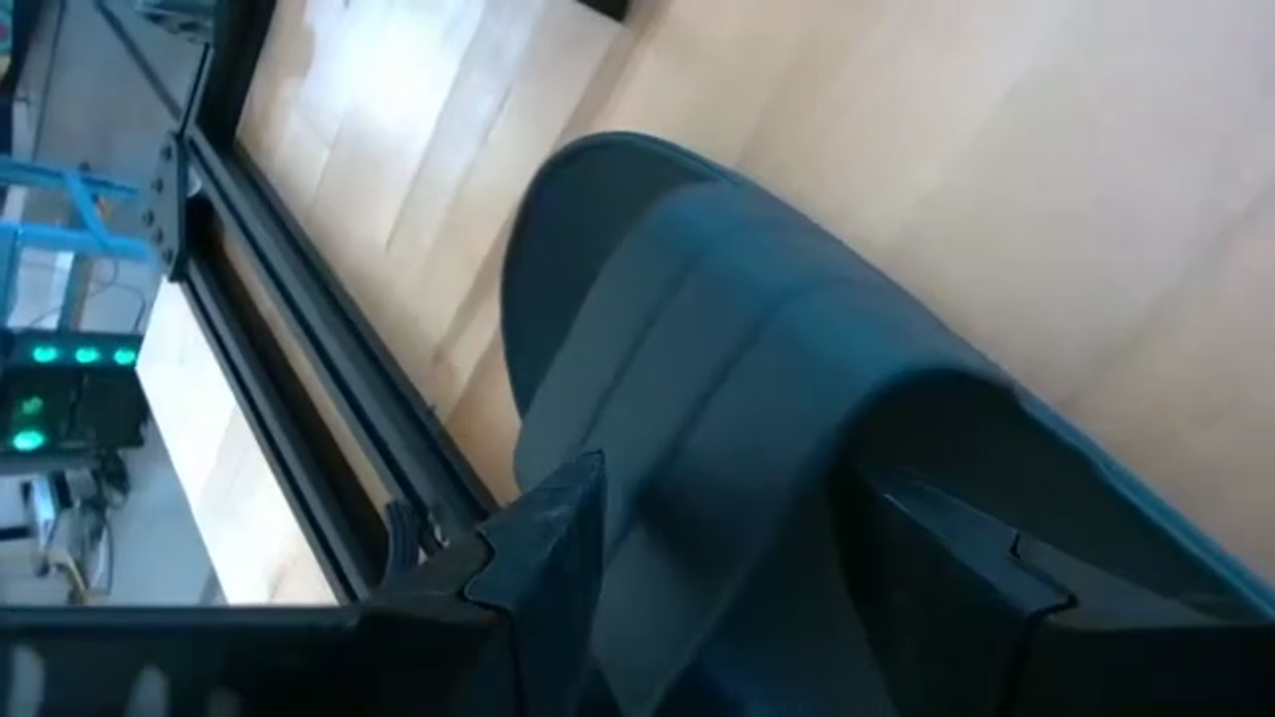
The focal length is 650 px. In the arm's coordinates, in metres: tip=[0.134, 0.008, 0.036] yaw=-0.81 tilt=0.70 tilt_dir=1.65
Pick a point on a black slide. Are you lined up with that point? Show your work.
Black slide: at (797, 439)
Spot straight below the gripper: (703, 477)
Offset right in the image ~ 0.021 m
Offset up in the image ~ 0.008 m
Image right, in the arm's axes = (cos(yaw), sin(yaw)) = (cos(-0.81), sin(-0.81)) = (0.689, -0.724)
Image up, in the arm's axes = (-sin(yaw), cos(yaw)) = (0.724, 0.689)
Move = offset right * image right + offset up * image up = 0.021 * (0.689, -0.724) + 0.008 * (0.724, 0.689) = (0.020, -0.010) m
Target = tip + move = (0.134, 0.008) + (0.020, -0.010) = (0.154, -0.002) m
Distance to move = sqrt(0.020**2 + (-0.010)**2) = 0.022 m
Lined up (within 0.02 m)? 0.022 >= 0.02, so no
